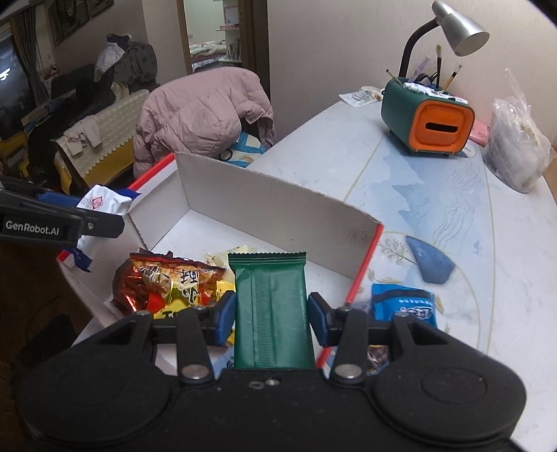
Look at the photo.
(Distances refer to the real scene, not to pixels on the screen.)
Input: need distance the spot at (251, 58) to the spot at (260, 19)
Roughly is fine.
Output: approx. 46 cm
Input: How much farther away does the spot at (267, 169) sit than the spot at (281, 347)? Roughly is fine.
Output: approx. 33 cm
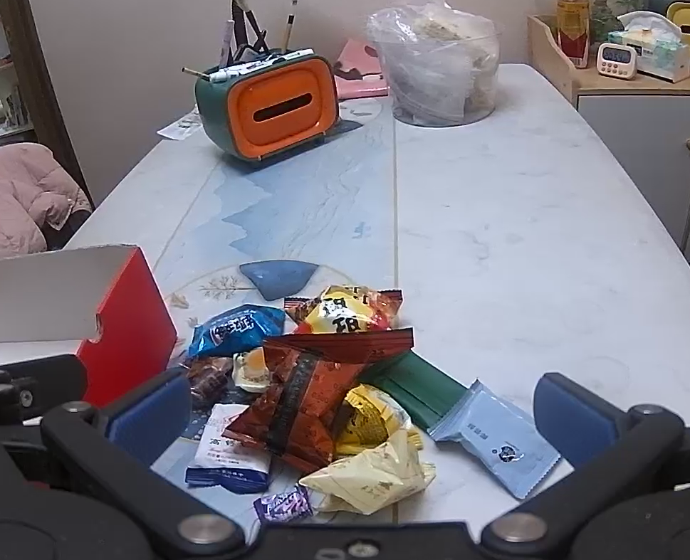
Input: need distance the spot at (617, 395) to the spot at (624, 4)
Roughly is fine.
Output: approx. 98 cm
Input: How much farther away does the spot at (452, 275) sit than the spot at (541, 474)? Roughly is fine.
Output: approx. 20 cm
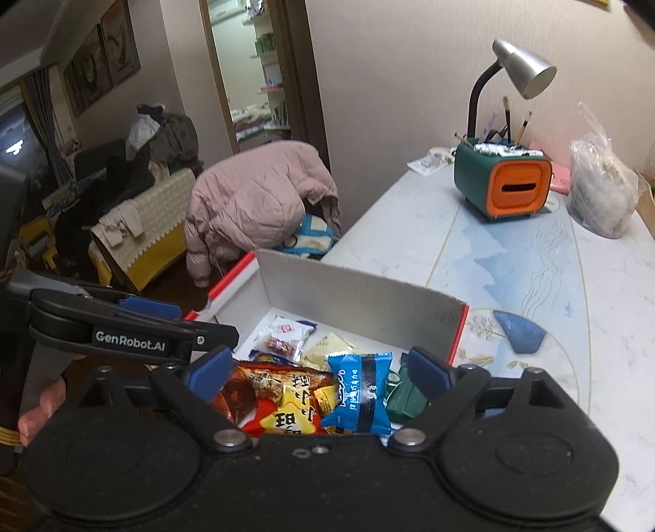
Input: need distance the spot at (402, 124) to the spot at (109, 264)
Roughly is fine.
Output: approx. 161 cm
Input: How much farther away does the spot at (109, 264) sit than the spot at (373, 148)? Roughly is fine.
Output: approx. 26 cm
